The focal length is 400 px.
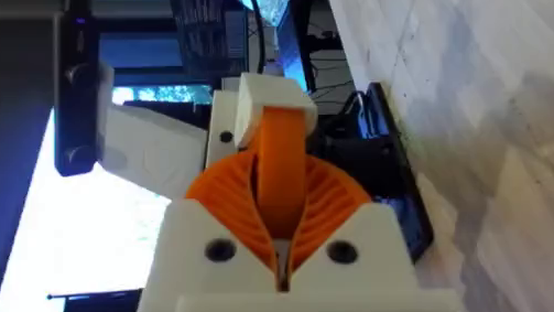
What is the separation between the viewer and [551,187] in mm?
230

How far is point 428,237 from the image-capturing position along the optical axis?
1.224 feet

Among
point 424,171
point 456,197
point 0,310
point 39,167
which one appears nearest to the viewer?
point 456,197

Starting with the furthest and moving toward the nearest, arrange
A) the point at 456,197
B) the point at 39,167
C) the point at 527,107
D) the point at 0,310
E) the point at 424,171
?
the point at 39,167 > the point at 0,310 > the point at 424,171 > the point at 456,197 > the point at 527,107

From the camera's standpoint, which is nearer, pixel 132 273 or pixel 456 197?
pixel 456 197

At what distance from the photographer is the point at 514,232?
0.262m

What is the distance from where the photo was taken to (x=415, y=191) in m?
0.396

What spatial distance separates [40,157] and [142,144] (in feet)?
8.107

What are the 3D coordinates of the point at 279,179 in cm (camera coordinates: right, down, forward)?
(0.1, 0.8, 13.8)

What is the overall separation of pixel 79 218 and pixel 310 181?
237.0 centimetres

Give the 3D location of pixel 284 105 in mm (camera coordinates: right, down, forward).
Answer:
(3, -20, 155)

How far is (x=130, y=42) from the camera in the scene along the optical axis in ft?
10.760

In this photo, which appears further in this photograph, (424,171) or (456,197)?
(424,171)

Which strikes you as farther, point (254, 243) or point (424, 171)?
point (424, 171)

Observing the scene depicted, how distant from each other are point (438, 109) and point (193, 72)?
205.9cm

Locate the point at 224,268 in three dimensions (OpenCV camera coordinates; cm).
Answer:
(-1.4, 3.0, 11.0)

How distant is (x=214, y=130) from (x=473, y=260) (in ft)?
0.718

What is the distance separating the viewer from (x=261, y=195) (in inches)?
5.37

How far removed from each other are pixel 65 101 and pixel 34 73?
3022 millimetres

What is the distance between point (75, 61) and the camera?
0.905 feet

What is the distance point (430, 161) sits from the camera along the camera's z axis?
37.0 centimetres

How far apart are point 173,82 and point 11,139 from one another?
46.67 inches

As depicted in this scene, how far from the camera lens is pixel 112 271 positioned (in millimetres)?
2101
